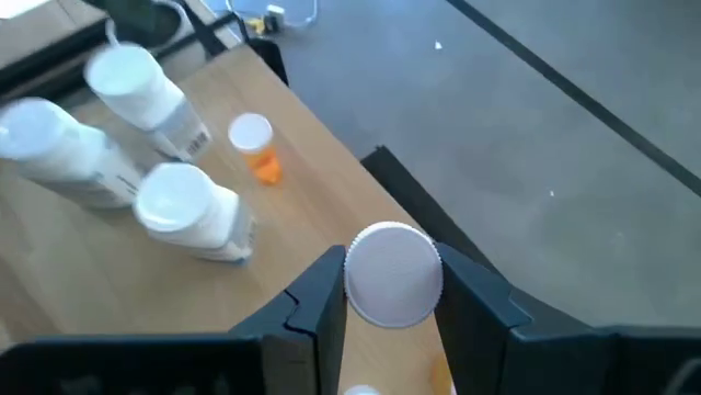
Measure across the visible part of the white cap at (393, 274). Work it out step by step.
Physical span ≈ 2.6 cm
Endpoints: (393, 222), (393, 327)
Span in the image = 327 - 222 = 105 px
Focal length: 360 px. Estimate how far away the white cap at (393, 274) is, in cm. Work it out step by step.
Depth = focal length × physical span / span in the image = 360 × 2.6 / 105 = 8.9 cm
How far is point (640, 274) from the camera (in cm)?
125.2
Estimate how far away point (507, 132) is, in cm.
147.8
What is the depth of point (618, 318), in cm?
118.9
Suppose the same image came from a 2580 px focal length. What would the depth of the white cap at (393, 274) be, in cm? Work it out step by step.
Depth = focal length × physical span / span in the image = 2580 × 2.6 / 105 = 63.9 cm
